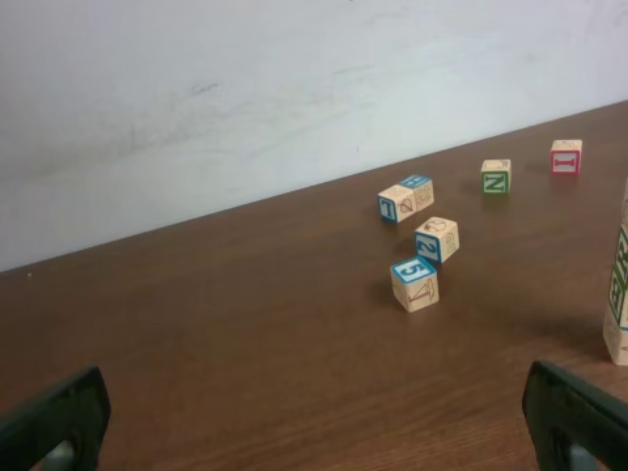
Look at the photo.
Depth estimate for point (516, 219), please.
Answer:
Approx. 44.3 cm.
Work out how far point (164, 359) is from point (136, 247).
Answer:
Approx. 25.5 cm.
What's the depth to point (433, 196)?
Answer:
Approx. 50.7 cm.
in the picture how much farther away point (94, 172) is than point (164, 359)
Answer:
Approx. 20.8 cm.
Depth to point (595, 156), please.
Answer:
Approx. 52.2 cm.
